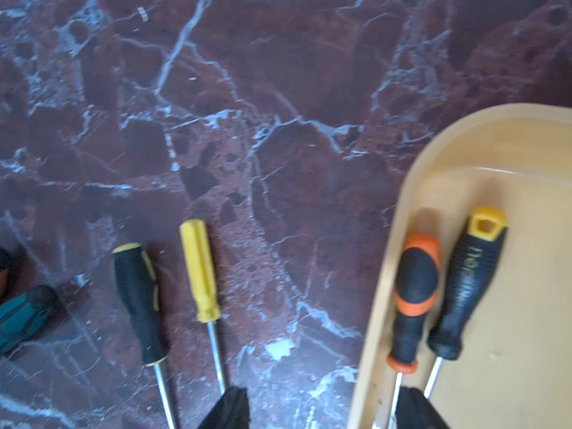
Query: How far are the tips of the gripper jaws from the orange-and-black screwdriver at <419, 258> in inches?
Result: 4.3
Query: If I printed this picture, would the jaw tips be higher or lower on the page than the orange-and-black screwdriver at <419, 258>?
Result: lower
